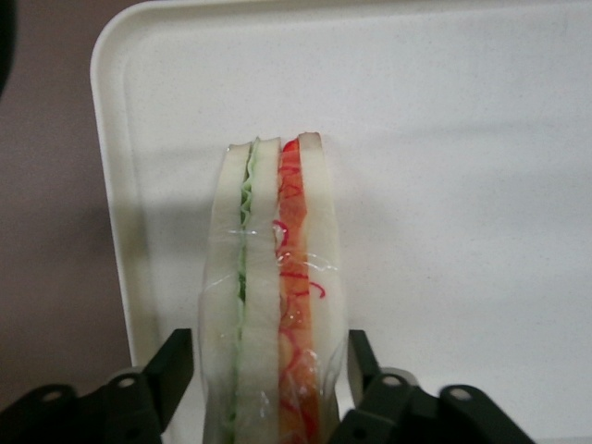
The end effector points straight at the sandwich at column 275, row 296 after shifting 0 centimetres to the right and 3 centimetres up.
